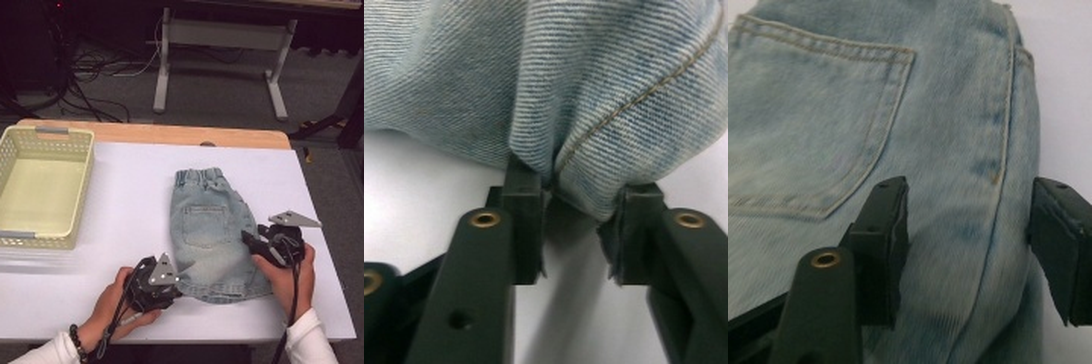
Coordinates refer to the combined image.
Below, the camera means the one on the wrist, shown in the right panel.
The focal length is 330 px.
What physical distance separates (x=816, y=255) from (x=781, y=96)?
0.171m

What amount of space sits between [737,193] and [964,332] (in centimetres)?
13.7

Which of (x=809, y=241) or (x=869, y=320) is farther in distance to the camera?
(x=809, y=241)

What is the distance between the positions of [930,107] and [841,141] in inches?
2.10

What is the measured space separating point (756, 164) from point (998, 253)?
0.143 m

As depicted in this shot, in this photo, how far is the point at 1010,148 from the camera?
0.151 m

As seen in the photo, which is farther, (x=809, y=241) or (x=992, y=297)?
(x=809, y=241)

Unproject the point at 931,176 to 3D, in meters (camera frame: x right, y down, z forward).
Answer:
(0.011, -0.003, 0.160)

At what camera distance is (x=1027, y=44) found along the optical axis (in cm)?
21.7

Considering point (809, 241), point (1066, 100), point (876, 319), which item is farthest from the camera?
point (1066, 100)

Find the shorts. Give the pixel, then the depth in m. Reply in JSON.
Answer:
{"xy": [848, 114], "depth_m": 0.198}

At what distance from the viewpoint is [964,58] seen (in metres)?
0.192

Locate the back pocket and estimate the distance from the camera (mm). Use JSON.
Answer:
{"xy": [772, 126], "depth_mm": 204}

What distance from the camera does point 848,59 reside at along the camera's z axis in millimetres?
220

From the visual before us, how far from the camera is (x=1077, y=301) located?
0.071 meters

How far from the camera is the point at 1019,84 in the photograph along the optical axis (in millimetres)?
171

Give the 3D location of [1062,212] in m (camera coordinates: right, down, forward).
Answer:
(0.037, 0.008, 0.077)

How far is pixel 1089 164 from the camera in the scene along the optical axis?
158mm

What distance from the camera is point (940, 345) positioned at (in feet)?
0.311
